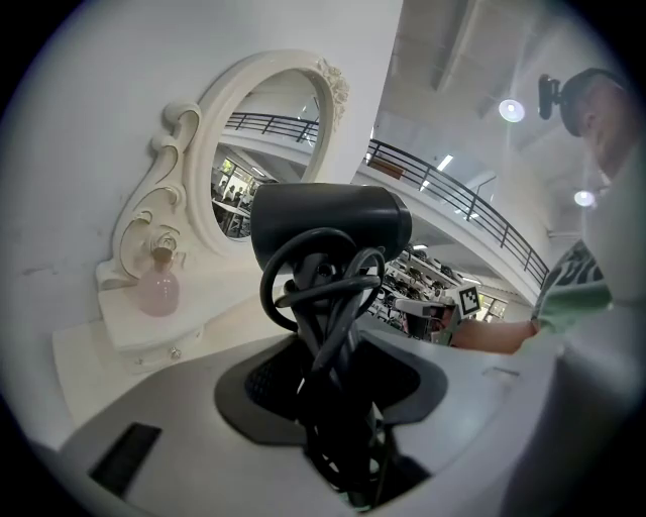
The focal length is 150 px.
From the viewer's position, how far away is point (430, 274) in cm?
293.9

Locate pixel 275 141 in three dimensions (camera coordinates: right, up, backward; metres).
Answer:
(-1.170, 2.769, -3.016)

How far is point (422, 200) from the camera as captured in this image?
101.59 inches

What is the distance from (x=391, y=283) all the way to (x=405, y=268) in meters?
0.44

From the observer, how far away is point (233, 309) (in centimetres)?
42.1

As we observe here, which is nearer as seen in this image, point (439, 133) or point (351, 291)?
point (351, 291)

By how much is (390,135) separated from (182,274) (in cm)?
526.2

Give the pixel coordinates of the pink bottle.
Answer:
(157, 287)

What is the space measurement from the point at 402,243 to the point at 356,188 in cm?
5.6

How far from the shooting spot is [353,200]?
107mm

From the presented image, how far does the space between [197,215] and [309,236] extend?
0.30 meters

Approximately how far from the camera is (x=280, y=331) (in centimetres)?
45.6

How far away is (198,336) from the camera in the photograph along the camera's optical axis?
9.61 inches

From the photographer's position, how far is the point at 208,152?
20.0 cm

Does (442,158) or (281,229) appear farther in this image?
(442,158)

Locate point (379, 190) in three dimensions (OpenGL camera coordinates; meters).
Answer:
(0.044, 0.055, -0.114)

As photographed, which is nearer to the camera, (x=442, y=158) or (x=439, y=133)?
(x=439, y=133)

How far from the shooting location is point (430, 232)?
3.02 metres
